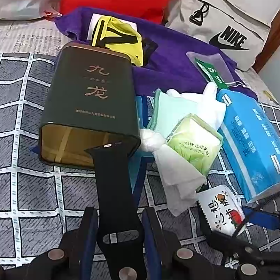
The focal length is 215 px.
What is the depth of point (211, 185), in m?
0.241
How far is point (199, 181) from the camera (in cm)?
18.8
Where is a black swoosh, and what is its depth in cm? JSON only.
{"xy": [218, 44], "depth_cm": 43.0}
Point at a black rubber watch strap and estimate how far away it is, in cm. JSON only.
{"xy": [116, 195], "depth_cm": 12.0}
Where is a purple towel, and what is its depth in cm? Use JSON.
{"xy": [171, 56], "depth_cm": 37.7}
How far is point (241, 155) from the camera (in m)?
0.250
